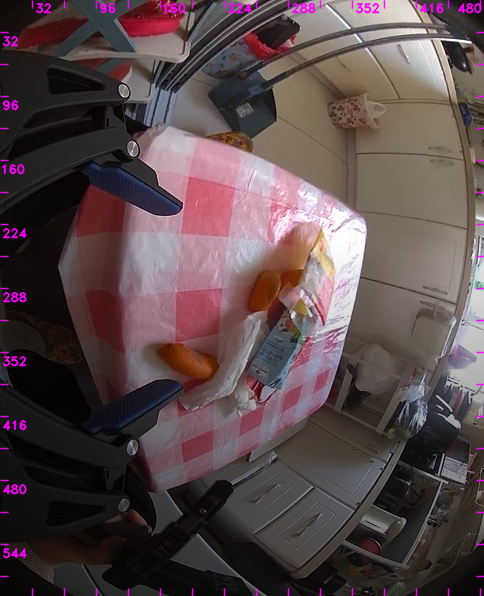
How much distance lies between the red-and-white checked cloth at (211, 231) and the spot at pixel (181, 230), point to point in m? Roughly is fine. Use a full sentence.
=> The red-and-white checked cloth at (211, 231) and the spot at pixel (181, 230) sit about 0.03 m from each other.
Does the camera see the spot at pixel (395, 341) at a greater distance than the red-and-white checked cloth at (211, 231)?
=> Yes.
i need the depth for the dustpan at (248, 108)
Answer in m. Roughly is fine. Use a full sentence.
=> The dustpan at (248, 108) has a depth from the camera of 0.62 m.
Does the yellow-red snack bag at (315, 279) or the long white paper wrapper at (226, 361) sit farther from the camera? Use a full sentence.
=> Between the yellow-red snack bag at (315, 279) and the long white paper wrapper at (226, 361), the greater distance from the camera belongs to the yellow-red snack bag.
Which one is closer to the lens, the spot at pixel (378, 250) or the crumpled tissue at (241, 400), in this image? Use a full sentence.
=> Looking at the spot at pixel (378, 250) and the crumpled tissue at (241, 400), what sits nearer the lens is the crumpled tissue at (241, 400).
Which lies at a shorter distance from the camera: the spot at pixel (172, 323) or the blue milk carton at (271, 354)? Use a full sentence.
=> Between the spot at pixel (172, 323) and the blue milk carton at (271, 354), the lens is nearest to the spot at pixel (172, 323).
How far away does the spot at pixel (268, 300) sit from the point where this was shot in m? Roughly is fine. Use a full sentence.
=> The spot at pixel (268, 300) appears at a camera distance of 0.27 m.
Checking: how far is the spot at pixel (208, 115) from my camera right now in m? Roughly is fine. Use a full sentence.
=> Measured from the camera, the spot at pixel (208, 115) is 0.56 m away.
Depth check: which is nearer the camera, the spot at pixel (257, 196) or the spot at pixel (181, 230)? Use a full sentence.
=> Between the spot at pixel (181, 230) and the spot at pixel (257, 196), the nearer to the camera turns out to be the spot at pixel (181, 230).
